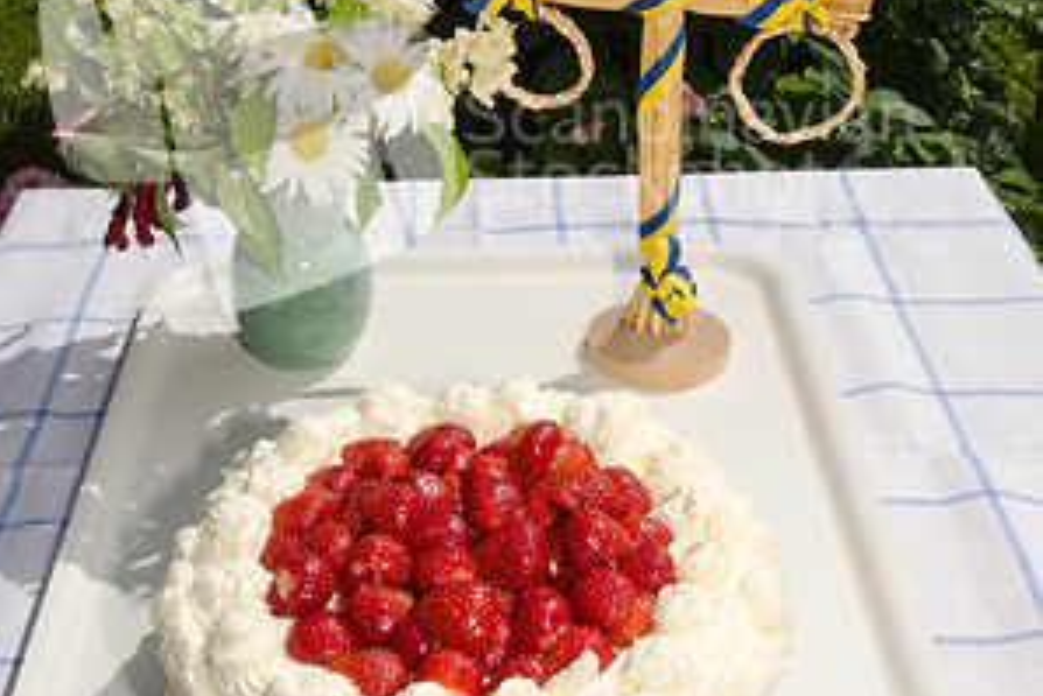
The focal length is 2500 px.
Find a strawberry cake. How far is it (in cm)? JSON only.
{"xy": [470, 613], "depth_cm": 100.4}
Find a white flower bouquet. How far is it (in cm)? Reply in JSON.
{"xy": [253, 71], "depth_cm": 118.5}
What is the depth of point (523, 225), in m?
1.439
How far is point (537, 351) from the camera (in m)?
1.300
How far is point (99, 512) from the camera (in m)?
1.175
